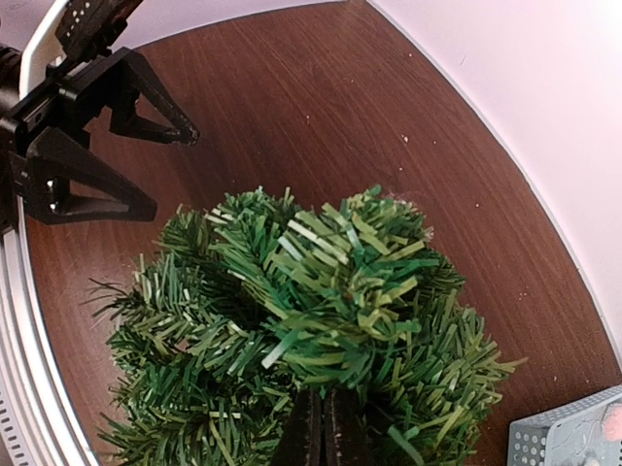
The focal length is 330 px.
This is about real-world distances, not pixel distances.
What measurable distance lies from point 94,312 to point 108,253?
2.67 inches

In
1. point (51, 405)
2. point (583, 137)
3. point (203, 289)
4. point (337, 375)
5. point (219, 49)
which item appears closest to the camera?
point (337, 375)

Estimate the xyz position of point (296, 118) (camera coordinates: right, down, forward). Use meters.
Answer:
(-0.026, -0.151, 0.429)

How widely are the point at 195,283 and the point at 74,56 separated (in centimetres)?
12.8

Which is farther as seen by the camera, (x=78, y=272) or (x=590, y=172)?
(x=590, y=172)

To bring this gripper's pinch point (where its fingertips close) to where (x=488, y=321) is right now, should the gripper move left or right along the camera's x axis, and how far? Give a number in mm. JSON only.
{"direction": "right", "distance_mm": 215}

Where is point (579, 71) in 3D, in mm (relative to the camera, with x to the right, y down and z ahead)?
(377, -228, 327)

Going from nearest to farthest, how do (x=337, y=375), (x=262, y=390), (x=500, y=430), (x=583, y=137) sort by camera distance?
(x=337, y=375)
(x=262, y=390)
(x=500, y=430)
(x=583, y=137)

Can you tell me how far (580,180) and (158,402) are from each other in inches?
22.83

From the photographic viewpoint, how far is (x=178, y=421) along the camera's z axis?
0.357ft

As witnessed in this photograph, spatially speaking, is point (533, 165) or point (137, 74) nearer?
point (137, 74)

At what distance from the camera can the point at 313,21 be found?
0.526 metres

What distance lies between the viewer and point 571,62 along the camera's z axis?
0.331 metres

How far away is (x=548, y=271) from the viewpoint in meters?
0.410

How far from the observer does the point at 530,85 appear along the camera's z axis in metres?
0.414

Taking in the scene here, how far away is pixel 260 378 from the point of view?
4.34 inches

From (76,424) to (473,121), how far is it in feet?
2.292

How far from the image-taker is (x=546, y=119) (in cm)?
41.5

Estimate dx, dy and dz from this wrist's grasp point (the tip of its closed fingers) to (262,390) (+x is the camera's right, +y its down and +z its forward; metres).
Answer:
(-0.021, 0.003, 0.017)

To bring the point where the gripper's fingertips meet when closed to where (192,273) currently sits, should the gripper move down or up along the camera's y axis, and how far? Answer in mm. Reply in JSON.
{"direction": "up", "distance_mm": 36}

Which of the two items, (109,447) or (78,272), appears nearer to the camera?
(109,447)

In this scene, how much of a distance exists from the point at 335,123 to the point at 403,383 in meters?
0.394

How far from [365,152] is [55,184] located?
1.187ft

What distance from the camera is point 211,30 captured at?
481 millimetres

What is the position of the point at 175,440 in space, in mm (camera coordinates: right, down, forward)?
(-56, 83, 104)

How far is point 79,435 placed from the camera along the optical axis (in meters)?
0.241

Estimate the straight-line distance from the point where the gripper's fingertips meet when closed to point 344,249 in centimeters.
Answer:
5.0
